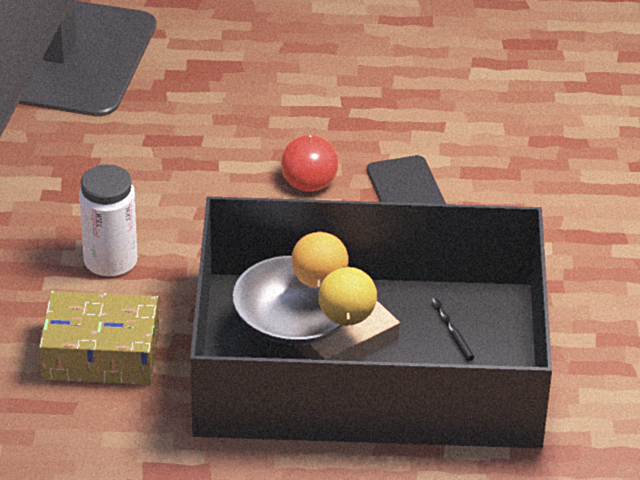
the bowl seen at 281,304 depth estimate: 2.63m
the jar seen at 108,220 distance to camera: 2.65m
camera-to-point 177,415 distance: 2.55m
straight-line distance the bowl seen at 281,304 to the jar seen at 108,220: 0.22m
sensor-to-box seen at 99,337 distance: 2.57m
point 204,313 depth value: 2.61m
